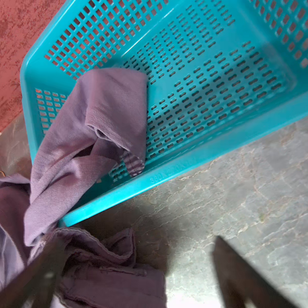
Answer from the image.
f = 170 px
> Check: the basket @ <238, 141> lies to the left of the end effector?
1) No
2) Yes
1) No
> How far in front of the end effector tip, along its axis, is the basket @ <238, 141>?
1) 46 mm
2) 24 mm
1) 46 mm
